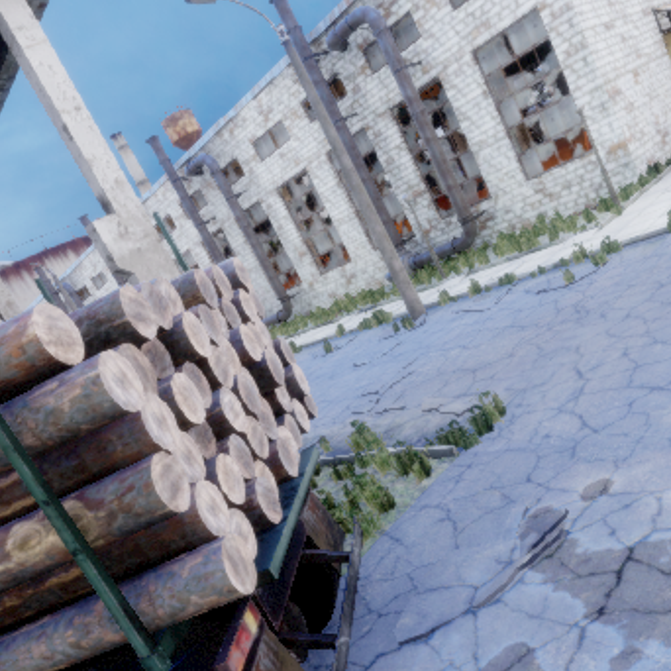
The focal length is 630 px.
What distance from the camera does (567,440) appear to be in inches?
281

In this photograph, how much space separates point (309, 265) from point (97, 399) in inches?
1264

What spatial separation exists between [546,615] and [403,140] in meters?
24.9

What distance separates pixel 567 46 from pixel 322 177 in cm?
1323

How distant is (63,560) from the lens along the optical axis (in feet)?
10.7

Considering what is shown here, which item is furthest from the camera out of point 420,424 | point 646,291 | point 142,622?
point 646,291

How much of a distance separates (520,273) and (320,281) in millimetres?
18827

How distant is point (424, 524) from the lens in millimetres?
6929

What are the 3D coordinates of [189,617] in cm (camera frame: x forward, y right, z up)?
(330, -78, -151)

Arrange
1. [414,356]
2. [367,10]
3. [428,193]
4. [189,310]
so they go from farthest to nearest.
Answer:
1. [428,193]
2. [367,10]
3. [414,356]
4. [189,310]

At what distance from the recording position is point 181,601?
3.22m

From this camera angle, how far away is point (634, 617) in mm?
4226

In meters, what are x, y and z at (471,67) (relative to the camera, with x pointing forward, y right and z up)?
(23.76, 5.10, 9.86)

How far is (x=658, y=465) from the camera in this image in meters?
5.79

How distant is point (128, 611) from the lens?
3.20 m

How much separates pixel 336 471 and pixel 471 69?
19320mm

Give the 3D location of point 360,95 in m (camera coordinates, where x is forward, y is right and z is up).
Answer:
(27.70, 1.11, 10.25)

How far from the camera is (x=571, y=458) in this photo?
6.72 m

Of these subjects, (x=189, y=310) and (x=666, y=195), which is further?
(x=666, y=195)

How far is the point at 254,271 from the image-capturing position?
3851 centimetres

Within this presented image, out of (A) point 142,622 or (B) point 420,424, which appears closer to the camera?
(A) point 142,622

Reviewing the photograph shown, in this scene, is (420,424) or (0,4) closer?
(0,4)

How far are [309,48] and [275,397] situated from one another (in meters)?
25.2
